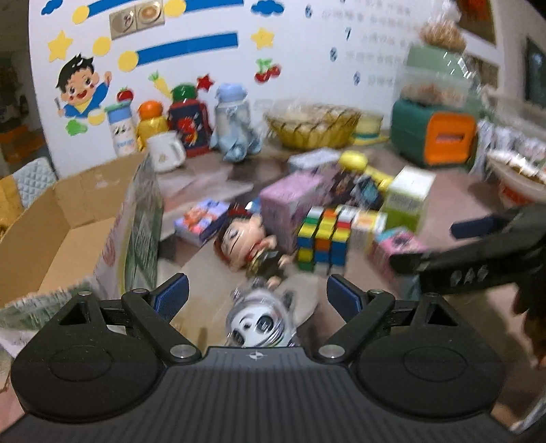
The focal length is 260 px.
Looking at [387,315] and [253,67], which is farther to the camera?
[253,67]

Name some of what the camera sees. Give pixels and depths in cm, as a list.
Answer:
- small white figurine [261,324]: 16.7 cm

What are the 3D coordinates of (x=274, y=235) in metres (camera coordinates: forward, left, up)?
(0.296, -0.019, -0.023)

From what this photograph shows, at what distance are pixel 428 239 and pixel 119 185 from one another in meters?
0.490

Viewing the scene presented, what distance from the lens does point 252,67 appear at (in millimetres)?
646

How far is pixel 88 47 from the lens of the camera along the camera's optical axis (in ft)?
1.642

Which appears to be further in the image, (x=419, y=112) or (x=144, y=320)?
(x=419, y=112)

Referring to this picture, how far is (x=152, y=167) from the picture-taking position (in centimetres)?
37.3

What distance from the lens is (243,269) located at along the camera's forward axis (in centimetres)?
28.2

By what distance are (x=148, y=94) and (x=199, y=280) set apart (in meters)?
0.617

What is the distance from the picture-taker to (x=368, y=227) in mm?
266

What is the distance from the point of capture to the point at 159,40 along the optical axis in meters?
0.551

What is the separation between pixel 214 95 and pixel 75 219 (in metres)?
0.507

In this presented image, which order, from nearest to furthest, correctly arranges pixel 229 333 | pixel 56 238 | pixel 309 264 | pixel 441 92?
pixel 229 333 < pixel 309 264 < pixel 56 238 < pixel 441 92

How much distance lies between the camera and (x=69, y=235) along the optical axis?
1.233ft

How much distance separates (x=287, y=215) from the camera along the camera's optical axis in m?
0.268

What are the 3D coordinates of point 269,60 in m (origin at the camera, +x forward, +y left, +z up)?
(0.640, -0.031, 0.454)

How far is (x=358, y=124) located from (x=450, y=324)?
2.237 ft
